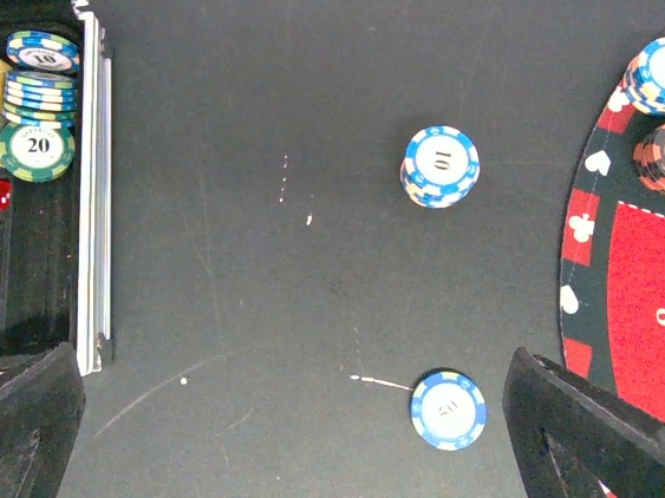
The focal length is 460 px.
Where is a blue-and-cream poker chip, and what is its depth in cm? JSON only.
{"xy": [449, 410], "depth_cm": 24.5}
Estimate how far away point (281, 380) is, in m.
0.256
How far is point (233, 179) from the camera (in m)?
0.279
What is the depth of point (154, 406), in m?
0.256
